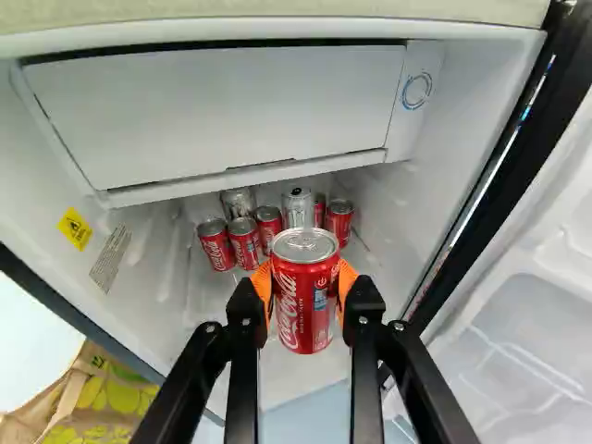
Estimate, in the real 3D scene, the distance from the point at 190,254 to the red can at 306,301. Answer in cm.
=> 38.7 cm
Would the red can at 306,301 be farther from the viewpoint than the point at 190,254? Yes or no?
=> No
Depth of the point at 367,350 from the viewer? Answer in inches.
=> 4.3 in
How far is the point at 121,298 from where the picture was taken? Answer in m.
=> 0.240 m
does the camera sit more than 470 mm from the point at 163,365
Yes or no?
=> No
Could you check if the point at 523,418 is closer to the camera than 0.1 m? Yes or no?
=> No
